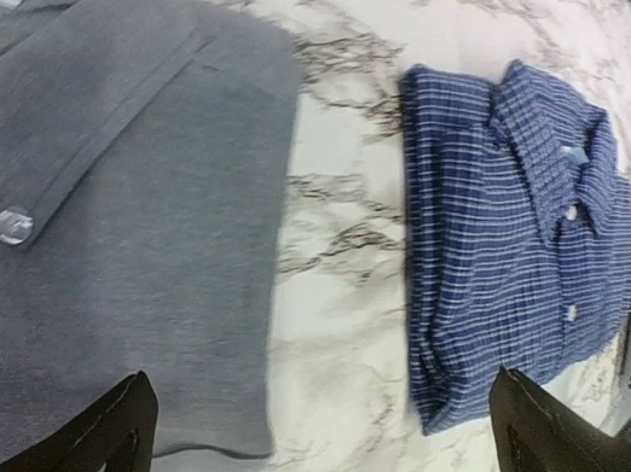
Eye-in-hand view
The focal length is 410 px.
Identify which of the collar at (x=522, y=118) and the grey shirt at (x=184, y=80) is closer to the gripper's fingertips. the grey shirt
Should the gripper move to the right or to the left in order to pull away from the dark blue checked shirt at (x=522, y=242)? left
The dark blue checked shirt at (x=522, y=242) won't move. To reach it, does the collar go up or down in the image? down
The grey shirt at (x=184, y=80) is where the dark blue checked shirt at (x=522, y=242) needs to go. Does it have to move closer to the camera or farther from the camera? closer
